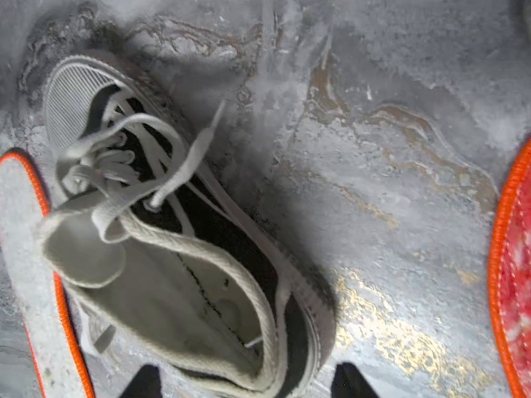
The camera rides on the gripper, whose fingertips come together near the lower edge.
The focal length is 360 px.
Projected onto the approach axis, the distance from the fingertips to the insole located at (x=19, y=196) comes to 21.1 centimeters.
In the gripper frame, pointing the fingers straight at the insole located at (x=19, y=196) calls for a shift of 20.4 centimeters left and 6.1 centimeters down.
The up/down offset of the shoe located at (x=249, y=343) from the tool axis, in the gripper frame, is 8.2 centimeters down.
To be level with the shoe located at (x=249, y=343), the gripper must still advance 8.4 centimeters.
